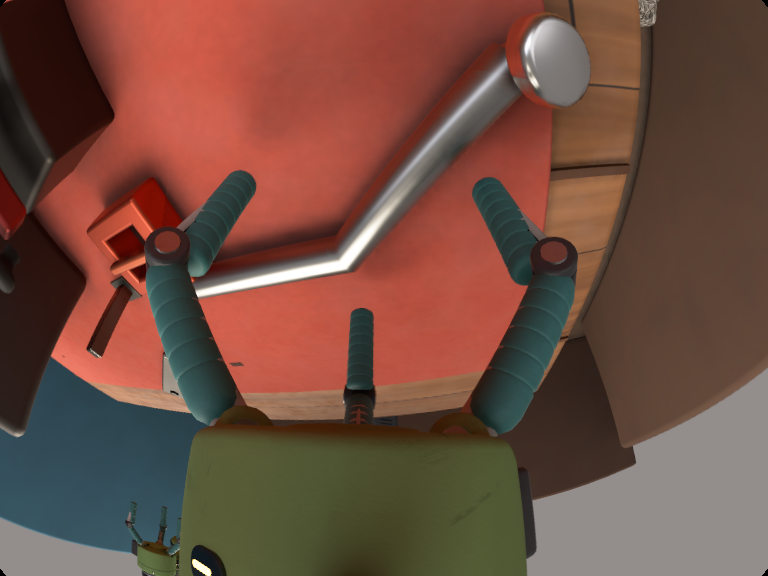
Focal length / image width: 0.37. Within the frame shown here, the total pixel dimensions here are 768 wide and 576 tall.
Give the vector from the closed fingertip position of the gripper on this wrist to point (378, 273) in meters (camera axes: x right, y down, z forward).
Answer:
(0.006, 0.014, 0.051)

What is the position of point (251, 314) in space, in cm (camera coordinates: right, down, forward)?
(-10.6, 2.1, 21.1)

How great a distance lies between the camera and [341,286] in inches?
7.37

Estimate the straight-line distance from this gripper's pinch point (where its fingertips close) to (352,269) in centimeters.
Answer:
2.4

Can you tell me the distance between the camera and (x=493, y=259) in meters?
0.17

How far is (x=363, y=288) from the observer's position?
18.9 cm

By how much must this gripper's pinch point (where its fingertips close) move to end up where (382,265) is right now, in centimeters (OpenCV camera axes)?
(0.9, 1.0, 4.6)

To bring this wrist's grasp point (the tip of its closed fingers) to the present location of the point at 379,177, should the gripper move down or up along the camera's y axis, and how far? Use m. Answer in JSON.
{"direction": "up", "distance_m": 0.024}

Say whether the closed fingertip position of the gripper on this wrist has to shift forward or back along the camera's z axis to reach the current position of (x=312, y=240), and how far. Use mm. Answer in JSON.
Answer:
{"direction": "forward", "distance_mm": 23}

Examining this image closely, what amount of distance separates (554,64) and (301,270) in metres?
0.14

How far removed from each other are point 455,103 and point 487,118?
1.3cm

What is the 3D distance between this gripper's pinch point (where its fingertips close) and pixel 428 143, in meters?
0.05

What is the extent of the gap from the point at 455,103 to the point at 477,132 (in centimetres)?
1.4

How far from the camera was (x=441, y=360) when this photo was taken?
0.27 m

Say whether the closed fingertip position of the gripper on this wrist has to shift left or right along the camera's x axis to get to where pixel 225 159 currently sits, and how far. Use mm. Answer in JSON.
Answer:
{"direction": "left", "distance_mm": 67}

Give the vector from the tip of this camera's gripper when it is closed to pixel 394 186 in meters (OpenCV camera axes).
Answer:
(0.014, -0.018, -0.017)

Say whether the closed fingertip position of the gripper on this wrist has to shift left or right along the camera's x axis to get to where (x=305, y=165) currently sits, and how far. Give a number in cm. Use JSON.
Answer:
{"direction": "left", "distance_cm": 2.7}

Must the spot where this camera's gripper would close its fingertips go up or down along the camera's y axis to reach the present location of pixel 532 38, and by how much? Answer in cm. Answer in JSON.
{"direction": "up", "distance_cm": 4.7}

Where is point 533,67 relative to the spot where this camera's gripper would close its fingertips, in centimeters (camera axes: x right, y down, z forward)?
(5.2, -3.9, -7.1)

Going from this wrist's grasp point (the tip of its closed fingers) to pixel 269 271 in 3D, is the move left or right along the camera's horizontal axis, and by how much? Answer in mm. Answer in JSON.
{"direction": "left", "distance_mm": 52}
